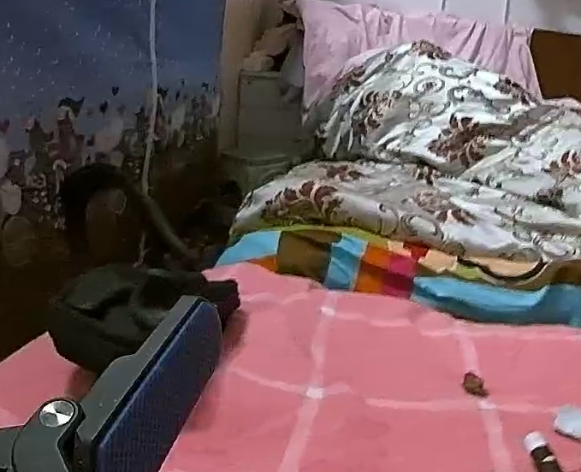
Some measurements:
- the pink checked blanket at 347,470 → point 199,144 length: 155 cm
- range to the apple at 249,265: no apple visible
